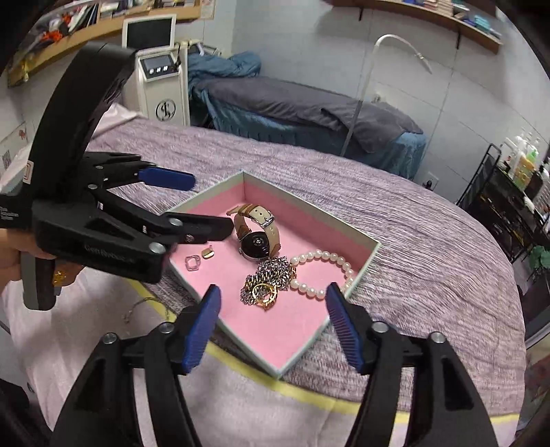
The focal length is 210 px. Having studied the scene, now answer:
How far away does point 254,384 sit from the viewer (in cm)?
13.6

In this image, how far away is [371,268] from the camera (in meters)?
0.220

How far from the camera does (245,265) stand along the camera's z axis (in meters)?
0.226

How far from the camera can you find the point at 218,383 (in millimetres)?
134

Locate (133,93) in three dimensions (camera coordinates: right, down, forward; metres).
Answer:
(-0.760, -0.749, 0.762)

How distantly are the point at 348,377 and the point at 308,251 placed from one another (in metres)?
0.138

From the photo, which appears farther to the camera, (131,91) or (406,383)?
(131,91)

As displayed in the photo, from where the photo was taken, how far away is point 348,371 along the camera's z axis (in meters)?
0.141

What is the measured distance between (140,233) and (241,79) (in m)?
1.799

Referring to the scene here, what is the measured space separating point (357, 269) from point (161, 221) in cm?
19.2

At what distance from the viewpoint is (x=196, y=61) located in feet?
3.977

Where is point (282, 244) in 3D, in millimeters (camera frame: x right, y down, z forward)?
(9, 15, 246)

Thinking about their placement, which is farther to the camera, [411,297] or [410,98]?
[410,98]

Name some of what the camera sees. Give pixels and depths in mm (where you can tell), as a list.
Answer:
- pearl bracelet [323, 271]
- chain [271, 271]
- watch [256, 242]: 236 mm
- gold ring [263, 292]

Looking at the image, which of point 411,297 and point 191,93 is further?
point 191,93

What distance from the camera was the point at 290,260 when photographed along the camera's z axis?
22.4cm

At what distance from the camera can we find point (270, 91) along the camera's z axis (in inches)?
40.20

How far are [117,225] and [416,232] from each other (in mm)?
330
